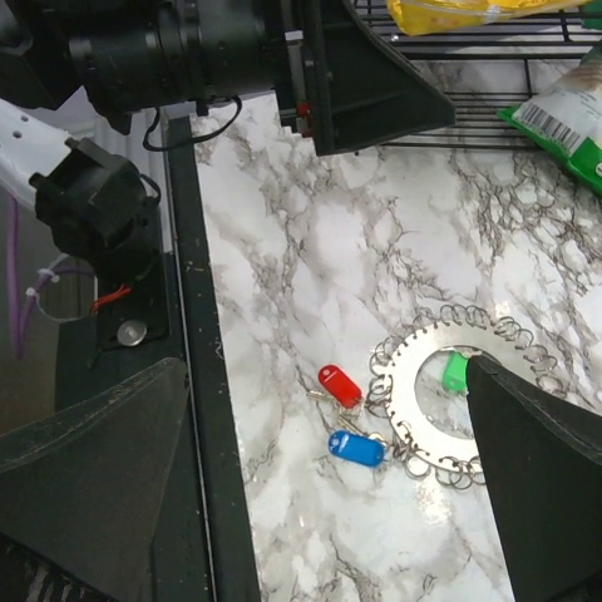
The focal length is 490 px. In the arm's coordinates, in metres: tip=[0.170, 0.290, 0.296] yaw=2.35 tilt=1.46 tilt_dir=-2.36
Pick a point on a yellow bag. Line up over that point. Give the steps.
Yellow bag: pixel (419, 18)
Where the gripper would land: (358, 528)
Error right in the image ≈ 0.071 m
Error up in the image ≈ 0.384 m
Image right, in the arm's axes = (cos(yaw), sin(yaw)) = (cos(2.35), sin(2.35)) = (-0.703, 0.711)
Image up, in the arm's axes = (-sin(yaw), cos(yaw)) = (-0.711, -0.703)
Move = error right · image right + error up · image up = 0.071 · (-0.703, 0.711) + 0.384 · (-0.711, -0.703) = (-0.323, -0.219) m
Target = tip + move = (0.170, 0.290) + (-0.323, -0.219) = (-0.153, 0.071) m
Distance to move = √((-0.323)² + (-0.219)²) = 0.390 m
Lined up already (within 0.02 m)? 0.390 ≥ 0.02, so no
